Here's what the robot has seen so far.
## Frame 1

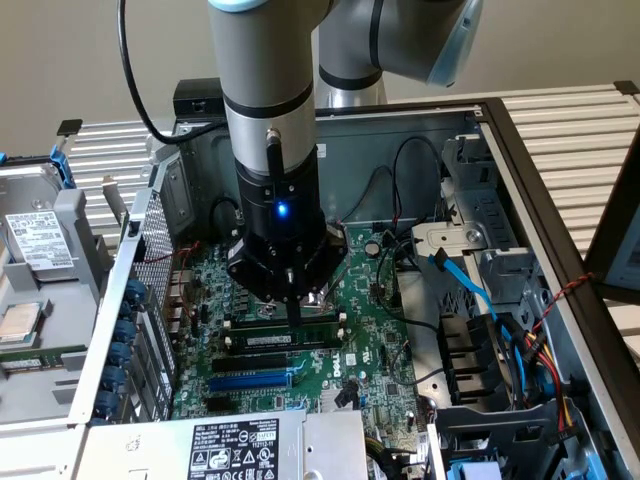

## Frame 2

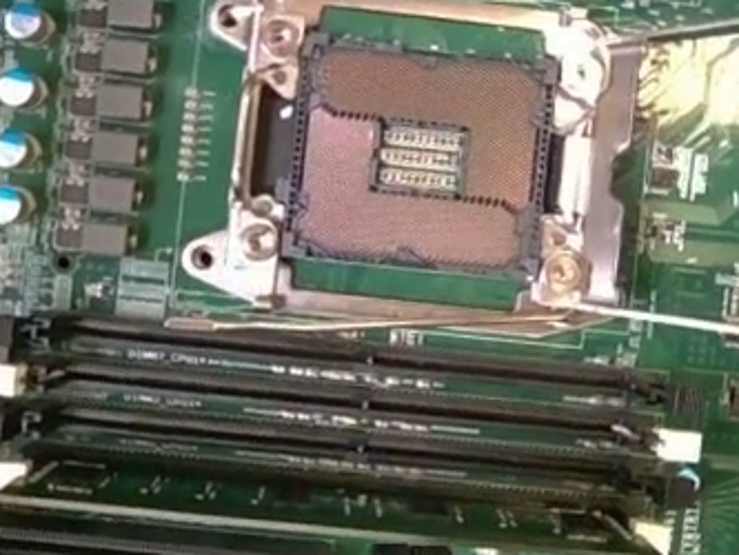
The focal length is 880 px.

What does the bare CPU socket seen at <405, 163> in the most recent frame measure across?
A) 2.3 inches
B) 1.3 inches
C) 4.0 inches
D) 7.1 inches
A

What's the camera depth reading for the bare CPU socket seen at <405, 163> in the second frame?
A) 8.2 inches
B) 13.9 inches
A

